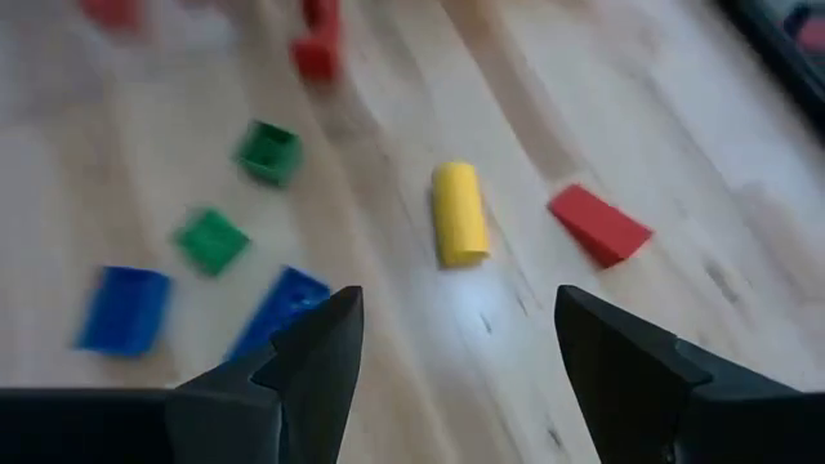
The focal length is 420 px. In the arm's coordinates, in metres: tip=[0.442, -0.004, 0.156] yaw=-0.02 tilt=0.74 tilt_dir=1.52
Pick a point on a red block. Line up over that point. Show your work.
Red block: at (609, 233)
Where the gripper would land: (429, 361)
Gap right in the image ≈ 0.116 m
Gap up in the image ≈ 0.077 m
Image right, in the arm's axes = (cos(yaw), sin(yaw)) = (cos(-0.02), sin(-0.02)) = (1.000, -0.020)
Image up, in the arm's axes = (-sin(yaw), cos(yaw)) = (0.020, 1.000)
Move = gap right × image right + gap up × image up = 0.116 × (1.000, -0.020) + 0.077 × (0.020, 1.000) = (0.118, 0.075) m
Goal = tip + move = (0.442, -0.004) + (0.118, 0.075) = (0.560, 0.071) m
Length of the move = √(0.118² + 0.075²) = 0.140 m
Lined up already (within 0.02 m)? 0.140 ≥ 0.02, so no
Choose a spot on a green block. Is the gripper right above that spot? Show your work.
Green block: at (210, 240)
Where the gripper would land: (429, 361)
Gap right in the image ≈ -0.135 m
Gap up in the image ≈ 0.068 m
Image right, in the arm's axes = (cos(yaw), sin(yaw)) = (cos(-0.02), sin(-0.02)) = (1.000, -0.020)
Image up, in the arm's axes = (-sin(yaw), cos(yaw)) = (0.020, 1.000)
Move = gap right × image right + gap up × image up = -0.135 × (1.000, -0.020) + 0.068 × (0.020, 1.000) = (-0.134, 0.071) m
Goal = tip + move = (0.442, -0.004) + (-0.134, 0.071) = (0.308, 0.067) m
Length of the move = √((-0.134)² + 0.071²) = 0.152 m
Lined up (within 0.02 m)? 0.152 ≥ 0.02, so no
